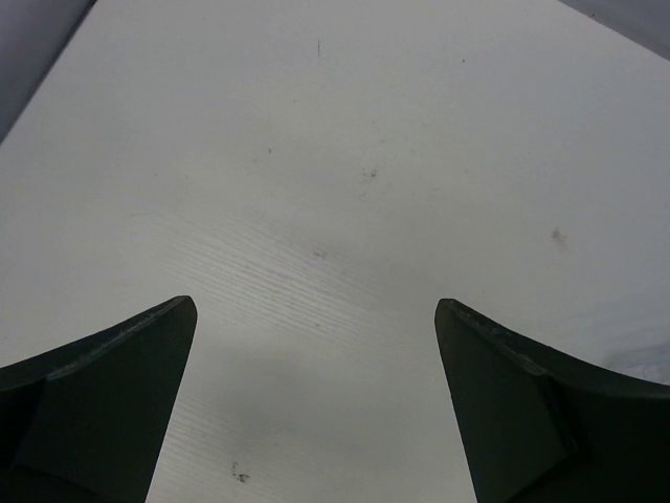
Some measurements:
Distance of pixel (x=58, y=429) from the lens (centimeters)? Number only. 8
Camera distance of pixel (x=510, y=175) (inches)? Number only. 16
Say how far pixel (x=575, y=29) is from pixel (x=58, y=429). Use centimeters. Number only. 56
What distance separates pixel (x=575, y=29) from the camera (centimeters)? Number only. 44
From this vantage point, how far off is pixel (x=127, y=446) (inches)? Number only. 4
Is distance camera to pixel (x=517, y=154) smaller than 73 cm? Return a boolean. true
